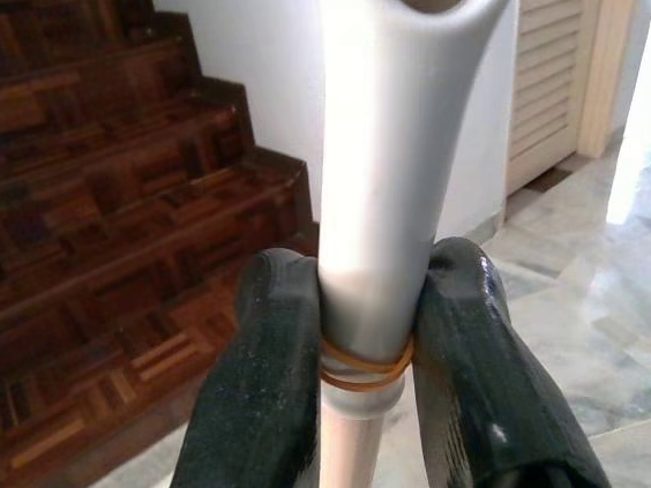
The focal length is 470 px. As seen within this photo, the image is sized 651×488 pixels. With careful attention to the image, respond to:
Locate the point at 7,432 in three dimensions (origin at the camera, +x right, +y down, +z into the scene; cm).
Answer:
(-57.5, 34.0, 85.0)

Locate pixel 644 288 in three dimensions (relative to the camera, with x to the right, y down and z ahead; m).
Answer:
(0.796, 0.112, 1.157)

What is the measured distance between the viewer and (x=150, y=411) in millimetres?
860

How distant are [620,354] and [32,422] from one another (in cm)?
117.9

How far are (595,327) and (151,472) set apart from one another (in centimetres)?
100.4

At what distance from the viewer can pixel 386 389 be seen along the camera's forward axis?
98mm

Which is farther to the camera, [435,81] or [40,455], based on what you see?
[40,455]

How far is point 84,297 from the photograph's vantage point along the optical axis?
96.5cm

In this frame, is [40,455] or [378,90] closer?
[378,90]

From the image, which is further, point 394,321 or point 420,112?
point 394,321

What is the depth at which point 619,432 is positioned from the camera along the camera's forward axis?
0.86m

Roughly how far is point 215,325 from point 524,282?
0.81 meters

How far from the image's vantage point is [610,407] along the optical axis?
896 millimetres

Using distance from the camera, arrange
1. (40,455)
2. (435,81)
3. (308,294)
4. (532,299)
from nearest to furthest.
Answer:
(435,81), (308,294), (40,455), (532,299)

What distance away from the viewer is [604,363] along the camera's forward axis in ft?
3.22

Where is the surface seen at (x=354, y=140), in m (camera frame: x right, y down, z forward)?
(0.004, -0.015, 0.068)

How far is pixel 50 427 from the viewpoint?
2.779 ft

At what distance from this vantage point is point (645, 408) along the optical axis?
885 millimetres

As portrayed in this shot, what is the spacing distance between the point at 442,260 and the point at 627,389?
1.05 meters

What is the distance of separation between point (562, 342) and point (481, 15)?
1138mm

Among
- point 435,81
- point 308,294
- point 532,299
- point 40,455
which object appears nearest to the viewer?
point 435,81

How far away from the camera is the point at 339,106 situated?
0.221 ft
